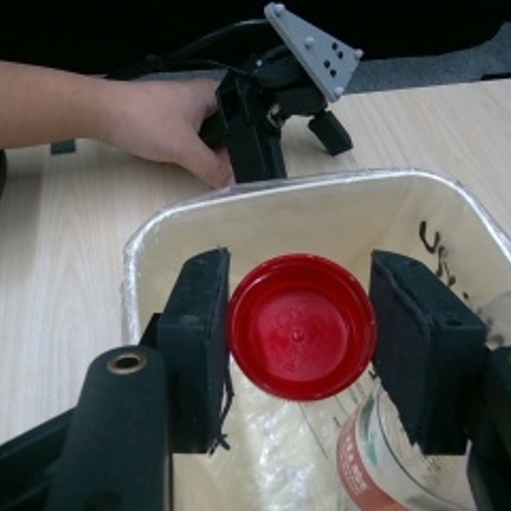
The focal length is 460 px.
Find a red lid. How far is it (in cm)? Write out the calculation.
Pixel: (301, 318)
Endpoints: (302, 254), (302, 399)
Apparent size = 399 - 254 = 145 px
Real size ≈ 2.8 cm
Distance from the camera = focal length * real size / apparent size = 460 * 2.8 / 145 = 8.9 cm
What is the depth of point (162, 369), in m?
0.068
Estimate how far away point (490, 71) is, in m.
1.438
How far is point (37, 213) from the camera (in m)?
0.368
